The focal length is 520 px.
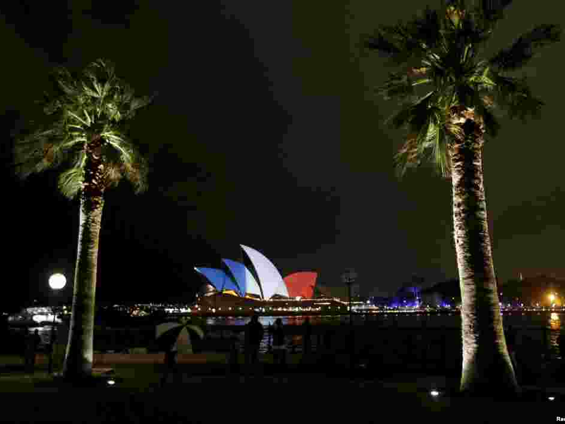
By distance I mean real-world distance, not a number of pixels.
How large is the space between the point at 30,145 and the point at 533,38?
13.1 m

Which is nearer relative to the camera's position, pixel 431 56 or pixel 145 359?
pixel 431 56

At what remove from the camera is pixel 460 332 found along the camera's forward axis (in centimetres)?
2379

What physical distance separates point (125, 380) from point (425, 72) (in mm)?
11095

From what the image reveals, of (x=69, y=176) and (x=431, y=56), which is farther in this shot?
(x=69, y=176)

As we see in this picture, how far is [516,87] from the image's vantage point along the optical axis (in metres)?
11.3

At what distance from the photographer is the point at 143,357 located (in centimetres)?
2008

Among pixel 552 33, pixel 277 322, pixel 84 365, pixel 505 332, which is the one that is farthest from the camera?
pixel 277 322

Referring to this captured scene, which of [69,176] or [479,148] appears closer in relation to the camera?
[479,148]

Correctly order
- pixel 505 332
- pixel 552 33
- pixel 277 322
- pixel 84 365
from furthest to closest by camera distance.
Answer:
pixel 277 322
pixel 505 332
pixel 84 365
pixel 552 33

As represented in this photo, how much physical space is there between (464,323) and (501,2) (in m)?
6.84

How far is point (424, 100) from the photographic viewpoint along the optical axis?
12060 mm

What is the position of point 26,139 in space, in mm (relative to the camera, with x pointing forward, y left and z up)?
(14584, 7212, 2038)

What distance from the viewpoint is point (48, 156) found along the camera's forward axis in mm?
14828

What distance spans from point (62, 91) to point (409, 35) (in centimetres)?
974

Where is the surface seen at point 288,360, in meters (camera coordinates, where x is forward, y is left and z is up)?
(18.88, -0.21, -5.38)

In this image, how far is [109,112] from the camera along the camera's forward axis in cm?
1498

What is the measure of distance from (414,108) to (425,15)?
1.97 metres

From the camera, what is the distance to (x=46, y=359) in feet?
65.0

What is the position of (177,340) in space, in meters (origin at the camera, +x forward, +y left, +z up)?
(12.12, 2.44, -3.00)

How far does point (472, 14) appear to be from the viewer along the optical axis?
1144 cm

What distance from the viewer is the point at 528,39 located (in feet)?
36.6

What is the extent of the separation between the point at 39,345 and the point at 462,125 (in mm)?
21349
